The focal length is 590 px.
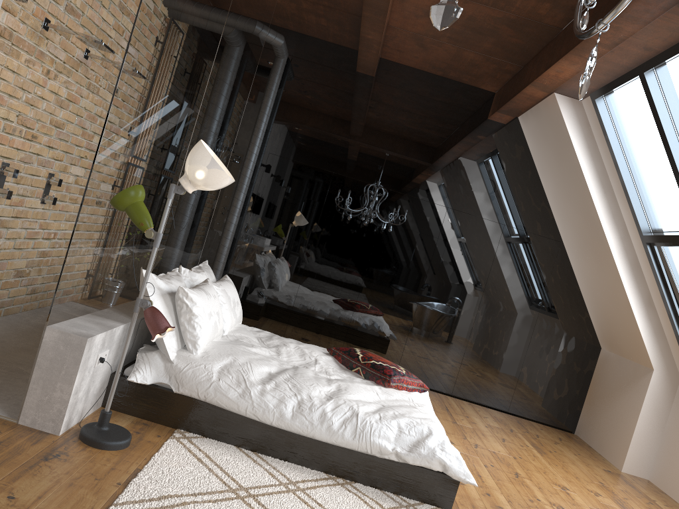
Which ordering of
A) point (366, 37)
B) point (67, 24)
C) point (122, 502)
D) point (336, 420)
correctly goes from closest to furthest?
point (122, 502) < point (336, 420) < point (67, 24) < point (366, 37)

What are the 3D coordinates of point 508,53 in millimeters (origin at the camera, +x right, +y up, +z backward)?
(1524, 1817, -5310)

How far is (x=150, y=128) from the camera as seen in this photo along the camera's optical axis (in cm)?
338

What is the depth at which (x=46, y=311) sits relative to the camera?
5010mm

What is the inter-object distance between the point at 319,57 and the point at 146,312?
440cm

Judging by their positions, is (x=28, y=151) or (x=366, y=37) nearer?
(x=28, y=151)

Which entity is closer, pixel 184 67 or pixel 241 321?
pixel 184 67

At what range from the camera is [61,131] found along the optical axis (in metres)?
4.53

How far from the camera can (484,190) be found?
652 centimetres

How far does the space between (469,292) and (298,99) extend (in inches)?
113

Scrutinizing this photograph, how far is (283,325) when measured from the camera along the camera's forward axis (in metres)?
6.56

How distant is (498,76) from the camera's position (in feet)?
19.6

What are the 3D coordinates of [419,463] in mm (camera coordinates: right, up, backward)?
(447, -1170, -3290)

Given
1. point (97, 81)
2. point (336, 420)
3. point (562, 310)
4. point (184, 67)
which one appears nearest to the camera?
point (336, 420)

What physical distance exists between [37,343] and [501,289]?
4620 mm

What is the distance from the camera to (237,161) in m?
6.51

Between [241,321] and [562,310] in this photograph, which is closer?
[241,321]

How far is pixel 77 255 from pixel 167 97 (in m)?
1.13

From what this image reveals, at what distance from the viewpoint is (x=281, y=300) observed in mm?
6550

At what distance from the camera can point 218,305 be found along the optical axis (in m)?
3.94

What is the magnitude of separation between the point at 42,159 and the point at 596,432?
5.80 m

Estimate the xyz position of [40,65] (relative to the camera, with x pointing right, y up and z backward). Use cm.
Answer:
(-202, 128, -398)

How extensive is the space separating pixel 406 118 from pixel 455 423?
3.26 meters
